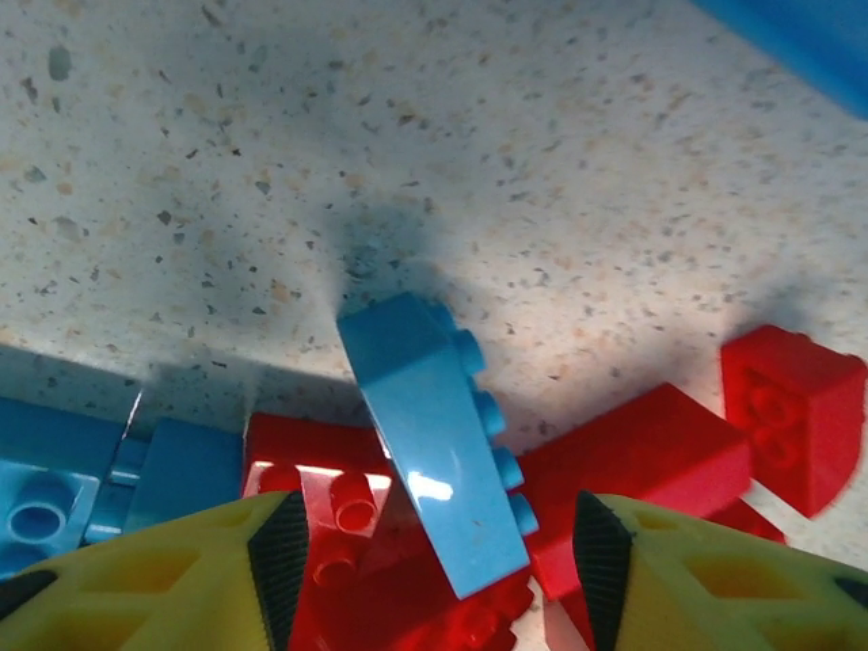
Question: gripper aperture needed for the light blue lego at 414,362 (centimetres)? Digits only.
Answer: 2.5

Question: Before I go further, how long is the light blue lego at 414,362 (centimetres)? Digits only.
Answer: 7.0

